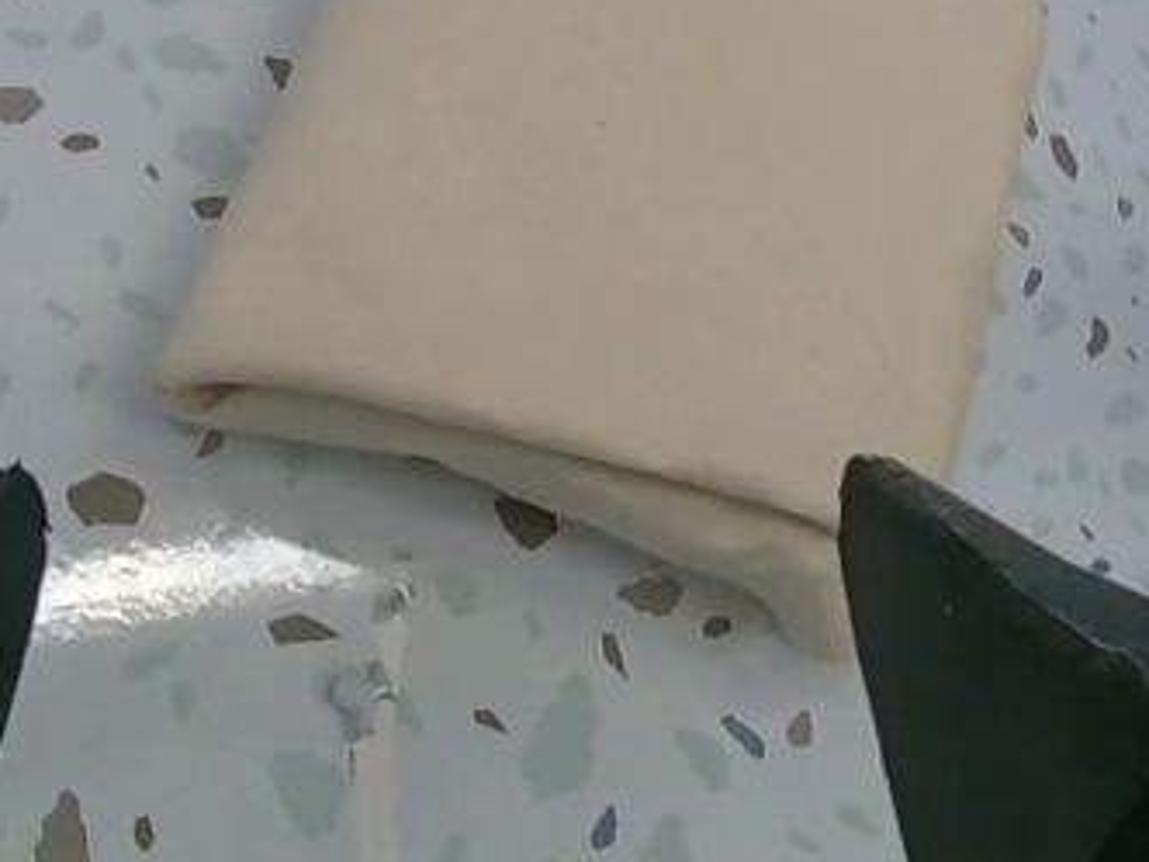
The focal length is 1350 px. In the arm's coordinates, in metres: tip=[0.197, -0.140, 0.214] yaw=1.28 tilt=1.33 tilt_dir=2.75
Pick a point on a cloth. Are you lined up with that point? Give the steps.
Cloth: pixel (614, 223)
Spot straight below the gripper: (129, 736)
Offset right in the image ≈ 0.101 m
Offset up in the image ≈ 0.127 m
Image right, in the arm's axes = (cos(yaw), sin(yaw)) = (cos(1.28), sin(1.28)) = (0.287, 0.958)
Image up, in the arm's axes = (-sin(yaw), cos(yaw)) = (-0.958, 0.287)
Move = offset right × image right + offset up × image up = 0.101 × (0.287, 0.958) + 0.127 × (-0.958, 0.287) = (-0.093, 0.133) m
New position = tip + move = (0.197, -0.140) + (-0.093, 0.133) = (0.104, -0.007) m
Distance to move = √((-0.093)² + 0.133²) = 0.162 m
Lined up (within 0.02 m)? 0.162 ≥ 0.02, so no
